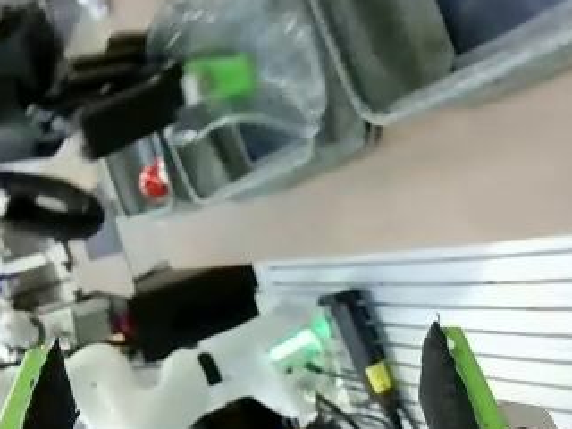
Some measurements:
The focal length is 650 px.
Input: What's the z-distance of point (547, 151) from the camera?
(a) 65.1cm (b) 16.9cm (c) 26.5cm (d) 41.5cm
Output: (d)
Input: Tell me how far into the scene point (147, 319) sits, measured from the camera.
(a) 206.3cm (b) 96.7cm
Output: (a)
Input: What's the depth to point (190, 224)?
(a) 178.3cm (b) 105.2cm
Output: (b)
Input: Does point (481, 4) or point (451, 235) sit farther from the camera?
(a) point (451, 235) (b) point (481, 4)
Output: (a)
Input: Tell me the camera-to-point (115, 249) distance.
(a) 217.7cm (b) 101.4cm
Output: (a)
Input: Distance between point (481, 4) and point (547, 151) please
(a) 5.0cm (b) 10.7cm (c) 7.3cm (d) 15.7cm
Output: (b)
